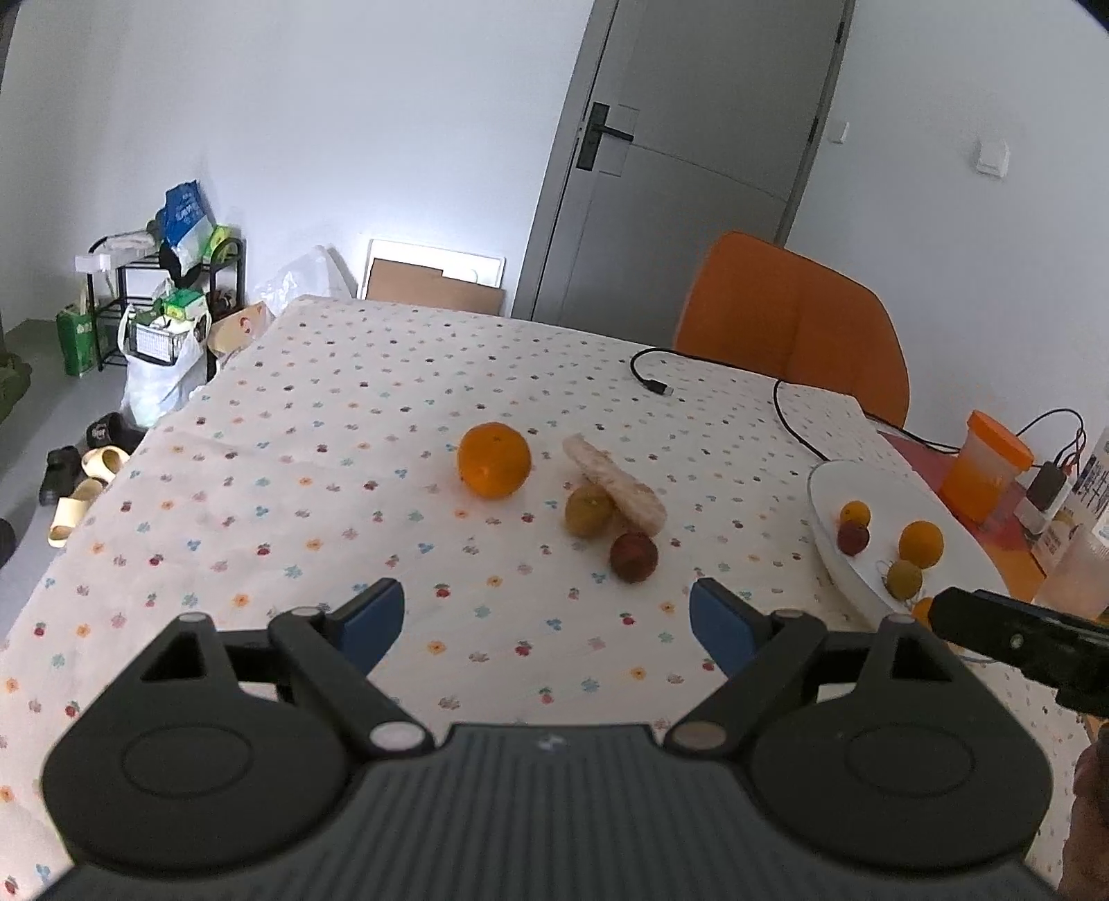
If this image were rotated a full 360 degrees, on which side of the peeled pomelo wedge would the orange-lidded jar be, left or right?
=> Right
From the camera's viewpoint, on which side of the orange-lidded jar is the dark red fruit at 633,556 not located: left or right?
=> Right
If the camera fired its flash, would the orange-lidded jar catch less of that light than the peeled pomelo wedge?
=> Yes
